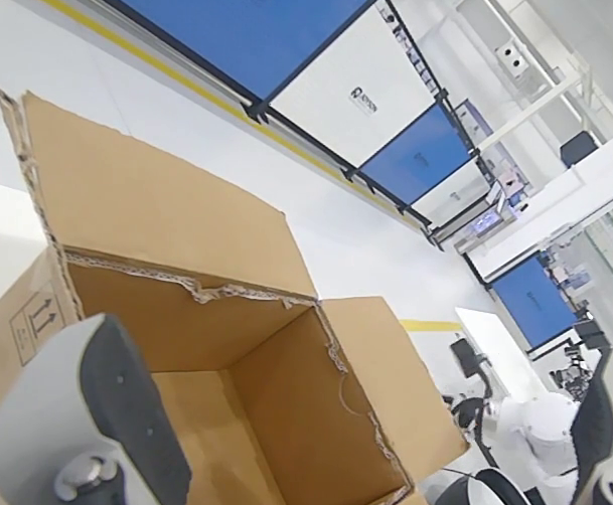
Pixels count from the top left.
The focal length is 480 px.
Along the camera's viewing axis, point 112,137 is 40.2 cm out.
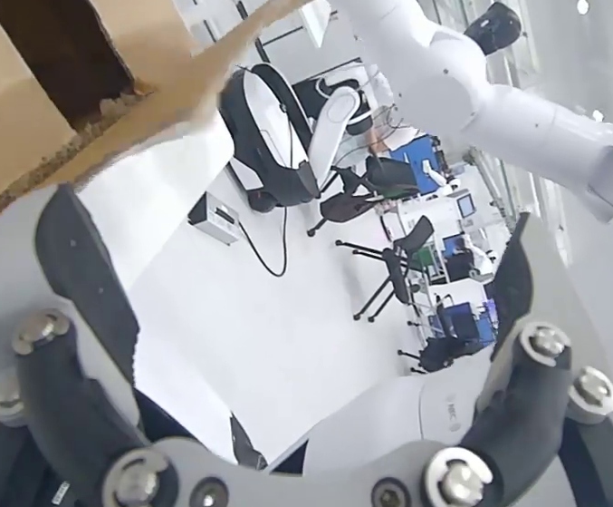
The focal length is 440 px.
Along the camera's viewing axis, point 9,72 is 17.9 cm out.
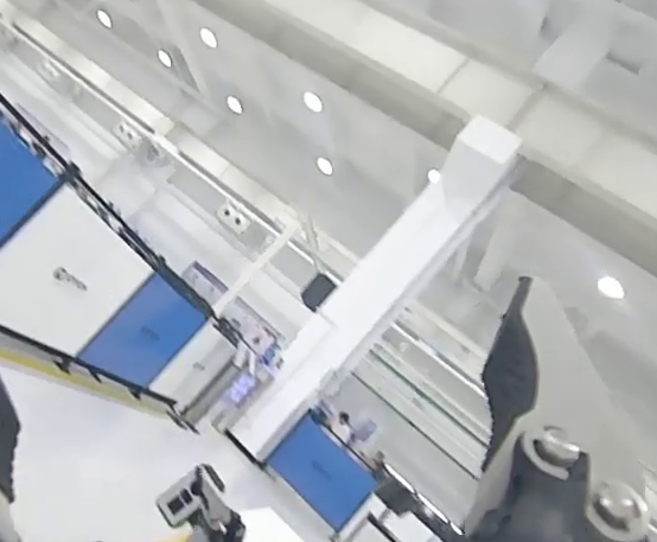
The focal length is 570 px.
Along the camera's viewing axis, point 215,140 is 702.6 cm out.
